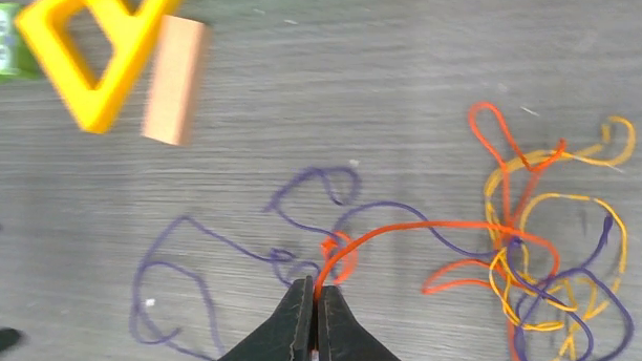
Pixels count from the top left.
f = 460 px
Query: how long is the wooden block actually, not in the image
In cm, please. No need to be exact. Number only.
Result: 7
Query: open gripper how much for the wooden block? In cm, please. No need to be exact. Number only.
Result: 3
